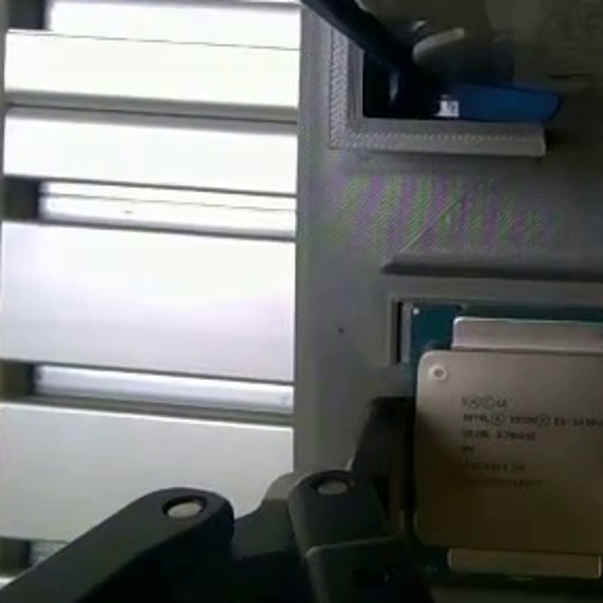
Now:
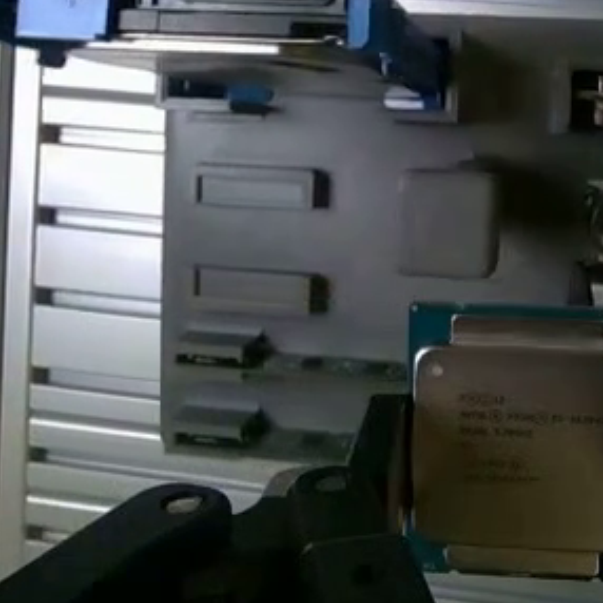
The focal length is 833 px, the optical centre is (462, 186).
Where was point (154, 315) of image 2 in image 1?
hidden
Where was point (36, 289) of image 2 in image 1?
[1, 539]
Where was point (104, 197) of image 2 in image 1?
[152, 339]
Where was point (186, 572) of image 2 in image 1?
on the gripper
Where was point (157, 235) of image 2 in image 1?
[275, 421]
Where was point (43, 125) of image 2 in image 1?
[6, 179]
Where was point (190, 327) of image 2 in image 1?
out of view
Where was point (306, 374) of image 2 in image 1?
out of view
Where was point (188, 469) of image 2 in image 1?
out of view
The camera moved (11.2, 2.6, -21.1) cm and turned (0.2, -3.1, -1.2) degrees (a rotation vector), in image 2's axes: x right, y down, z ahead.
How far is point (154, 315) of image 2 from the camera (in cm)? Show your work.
In image 1: hidden, so can't triangulate
Depth ≈ 38.8 cm
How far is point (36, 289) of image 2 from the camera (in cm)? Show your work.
In image 1: (1, 539)
Lens distortion: too large to triangulate
Depth ≈ 39.6 cm
